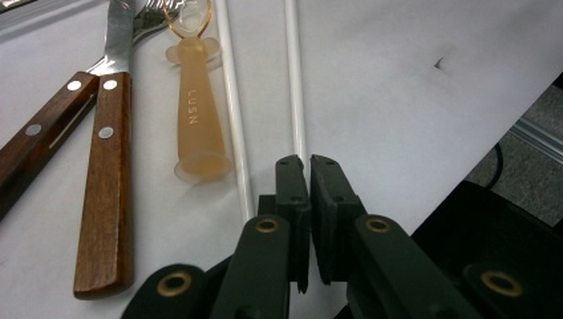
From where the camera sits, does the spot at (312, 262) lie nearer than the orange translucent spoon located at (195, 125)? yes
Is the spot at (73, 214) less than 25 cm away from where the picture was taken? yes
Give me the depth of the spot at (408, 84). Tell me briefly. 14.7 cm from the camera.
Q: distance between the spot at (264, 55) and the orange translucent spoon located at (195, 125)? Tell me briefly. It's about 6.9 cm.
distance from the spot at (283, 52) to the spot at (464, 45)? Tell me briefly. 10.3 cm or so.
